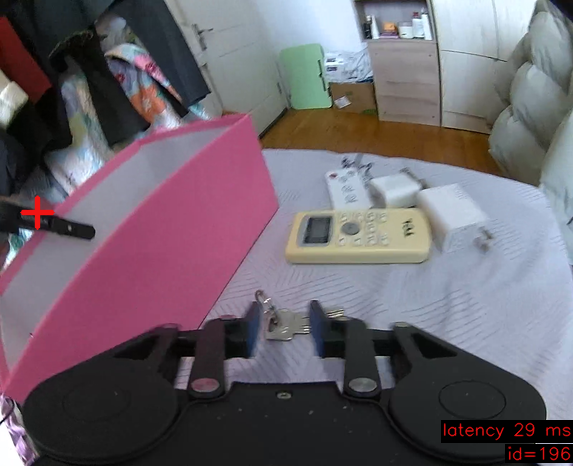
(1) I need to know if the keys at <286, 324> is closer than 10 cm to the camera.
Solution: no
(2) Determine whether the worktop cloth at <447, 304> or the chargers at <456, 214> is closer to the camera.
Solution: worktop cloth
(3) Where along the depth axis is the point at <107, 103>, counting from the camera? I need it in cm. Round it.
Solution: 67
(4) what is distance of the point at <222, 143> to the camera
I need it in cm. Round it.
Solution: 19
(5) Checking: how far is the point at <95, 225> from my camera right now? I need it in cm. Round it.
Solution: 28
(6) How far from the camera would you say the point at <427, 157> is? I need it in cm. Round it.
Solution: 128
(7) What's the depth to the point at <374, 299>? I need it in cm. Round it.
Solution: 19
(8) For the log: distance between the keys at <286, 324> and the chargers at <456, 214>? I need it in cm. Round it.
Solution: 17
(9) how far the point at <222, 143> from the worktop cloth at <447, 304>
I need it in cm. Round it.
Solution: 21
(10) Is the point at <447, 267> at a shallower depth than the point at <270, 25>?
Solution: yes
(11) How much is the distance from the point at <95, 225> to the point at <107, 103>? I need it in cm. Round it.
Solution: 71
